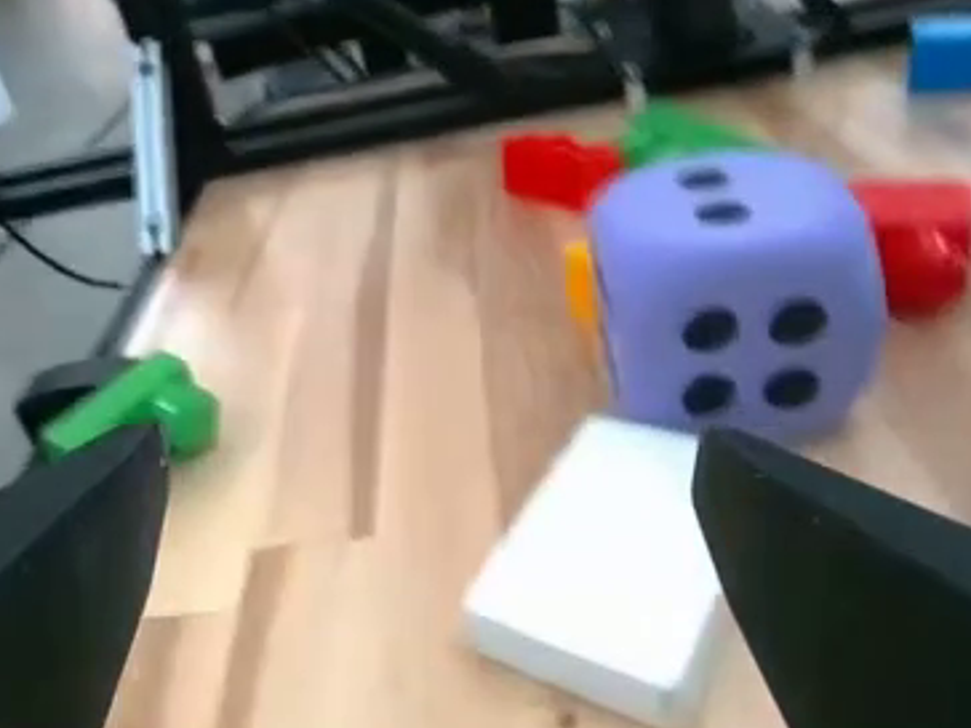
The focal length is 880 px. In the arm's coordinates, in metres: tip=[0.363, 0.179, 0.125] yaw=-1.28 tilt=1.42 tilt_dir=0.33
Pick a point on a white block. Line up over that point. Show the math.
White block: pixel (606, 574)
Where the gripper would land: below the picture
Error right in the picture ≈ 0.027 m
Error up in the picture ≈ 0.088 m
Picture right, in the arm's axes = (cos(yaw), sin(yaw)) = (cos(-1.28), sin(-1.28)) = (0.287, -0.958)
Picture up, in the arm's axes = (-sin(yaw), cos(yaw)) = (0.958, 0.287)
Move = error right × picture right + error up × picture up = 0.027 × (0.287, -0.958) + 0.088 × (0.958, 0.287) = (0.092, -0.001) m
Goal = tip + move = (0.363, 0.179) + (0.092, -0.001) = (0.455, 0.178) m
Distance to move = √(0.092² + (-0.001)²) = 0.092 m
Lined up to begin with (within 0.02 m)? 0.092 ≥ 0.02, so no
